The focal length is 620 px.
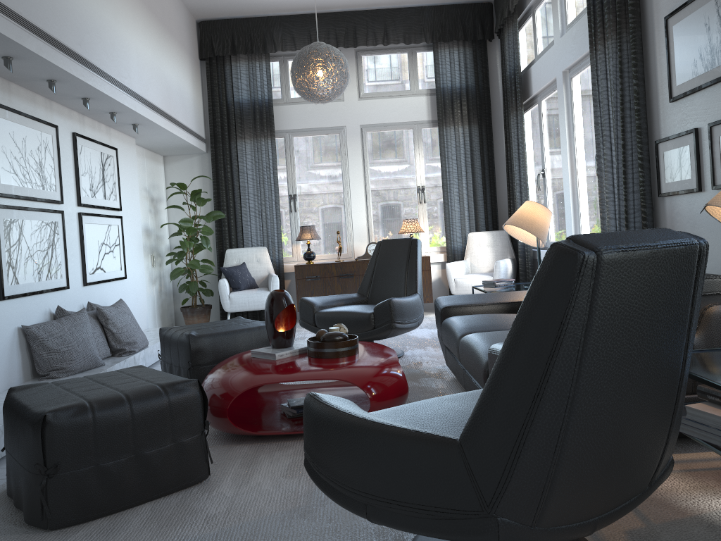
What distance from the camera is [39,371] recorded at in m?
3.61

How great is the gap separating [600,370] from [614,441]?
18cm

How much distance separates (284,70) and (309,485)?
5.51 meters

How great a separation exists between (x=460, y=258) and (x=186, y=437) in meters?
4.93

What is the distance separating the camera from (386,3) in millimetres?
6612

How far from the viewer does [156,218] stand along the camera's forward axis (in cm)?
650

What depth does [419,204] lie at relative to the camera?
689 centimetres

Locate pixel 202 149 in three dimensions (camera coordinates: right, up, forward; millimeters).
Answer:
(-1682, 1018, 6637)

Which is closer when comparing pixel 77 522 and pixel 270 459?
pixel 77 522

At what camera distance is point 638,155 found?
369 cm

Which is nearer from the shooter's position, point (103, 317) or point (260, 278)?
point (103, 317)

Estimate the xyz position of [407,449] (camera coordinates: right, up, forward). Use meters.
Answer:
(0.10, -0.42, 1.29)

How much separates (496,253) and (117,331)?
385 cm

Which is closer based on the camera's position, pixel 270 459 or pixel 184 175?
pixel 270 459

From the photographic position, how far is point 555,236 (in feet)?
18.8

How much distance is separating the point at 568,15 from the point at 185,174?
4.19 meters

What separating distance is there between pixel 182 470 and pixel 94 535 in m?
0.36

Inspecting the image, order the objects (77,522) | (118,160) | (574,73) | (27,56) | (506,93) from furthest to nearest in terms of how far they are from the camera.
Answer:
(506,93)
(118,160)
(574,73)
(27,56)
(77,522)

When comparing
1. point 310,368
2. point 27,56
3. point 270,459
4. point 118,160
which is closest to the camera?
point 270,459

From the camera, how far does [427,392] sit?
3.26 meters

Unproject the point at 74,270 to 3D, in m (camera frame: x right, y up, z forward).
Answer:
(-1.97, -0.17, 4.29)

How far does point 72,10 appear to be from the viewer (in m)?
3.63

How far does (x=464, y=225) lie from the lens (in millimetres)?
6758
